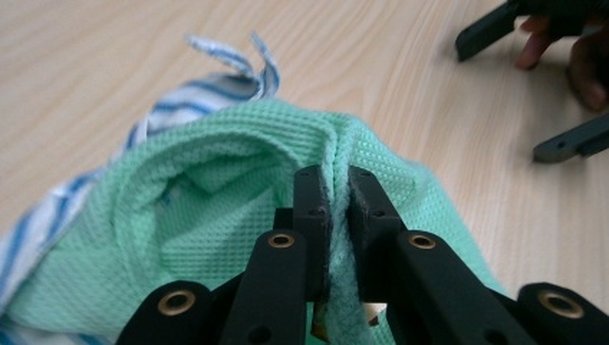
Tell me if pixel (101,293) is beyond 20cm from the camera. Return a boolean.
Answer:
false
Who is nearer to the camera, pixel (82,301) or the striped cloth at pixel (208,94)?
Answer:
pixel (82,301)
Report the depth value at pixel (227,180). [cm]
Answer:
12cm
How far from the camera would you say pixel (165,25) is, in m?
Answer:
0.21m
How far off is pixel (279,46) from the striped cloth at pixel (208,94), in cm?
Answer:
7cm
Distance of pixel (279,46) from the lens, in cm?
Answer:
21cm
